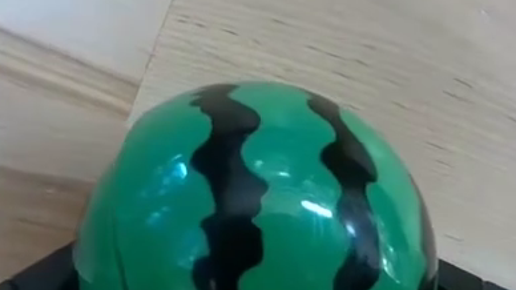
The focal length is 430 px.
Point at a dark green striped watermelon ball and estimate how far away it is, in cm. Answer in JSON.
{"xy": [256, 257], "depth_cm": 6.1}
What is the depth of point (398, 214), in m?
0.066
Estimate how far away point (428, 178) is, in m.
0.115
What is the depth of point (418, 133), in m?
0.112
